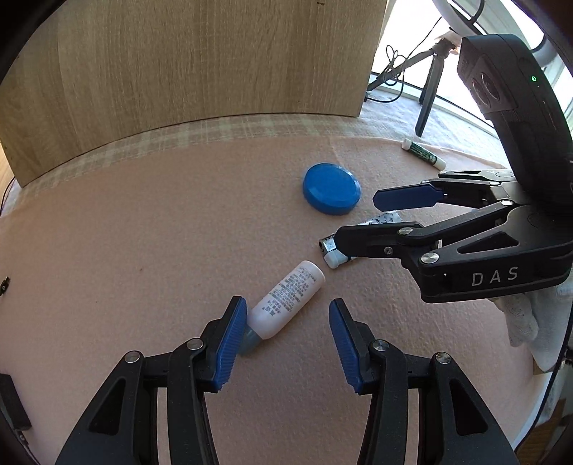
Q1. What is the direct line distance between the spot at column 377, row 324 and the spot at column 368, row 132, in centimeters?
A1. 23.7 cm or so.

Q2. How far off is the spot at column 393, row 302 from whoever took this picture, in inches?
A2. Looks like 6.0 in.

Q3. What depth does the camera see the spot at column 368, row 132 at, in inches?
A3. Around 9.9 in.

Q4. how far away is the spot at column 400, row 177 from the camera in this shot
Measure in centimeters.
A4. It's about 21.7 cm away.

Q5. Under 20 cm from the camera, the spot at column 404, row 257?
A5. Yep.

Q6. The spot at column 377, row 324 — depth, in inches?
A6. I'd estimate 5.7 in.

